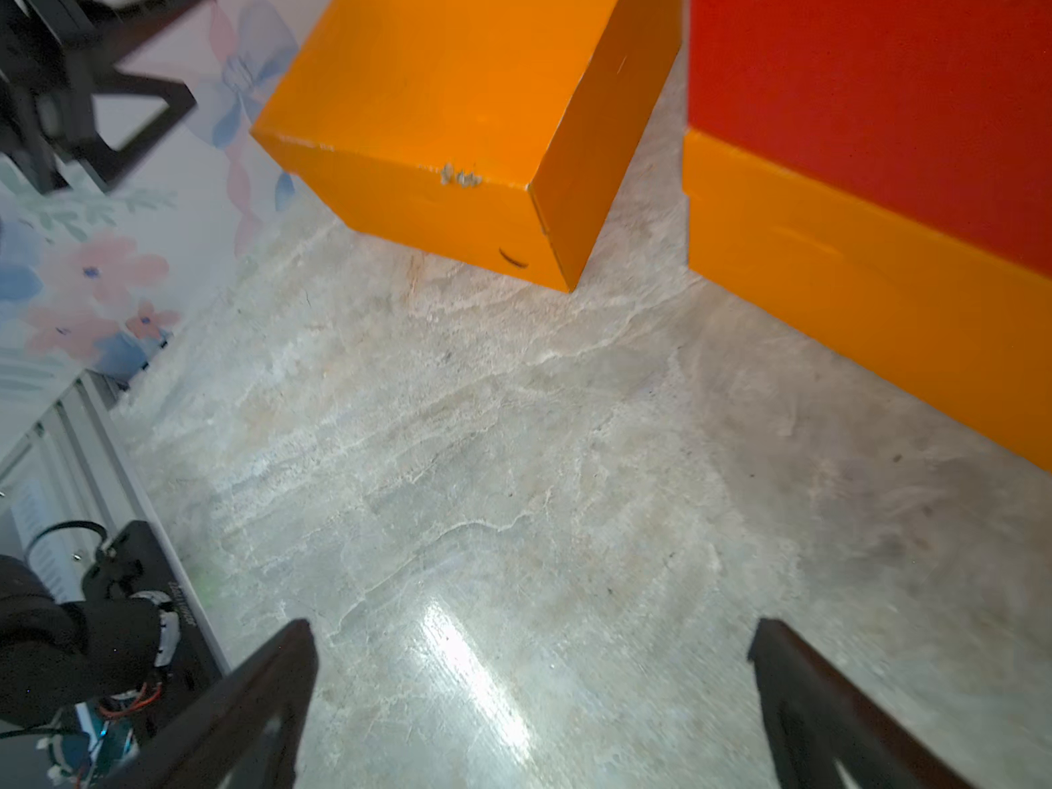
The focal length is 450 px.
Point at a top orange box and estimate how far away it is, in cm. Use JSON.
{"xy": [456, 112], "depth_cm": 30.4}
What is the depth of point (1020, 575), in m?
0.235
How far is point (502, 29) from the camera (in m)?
0.321
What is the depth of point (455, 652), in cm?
30.2
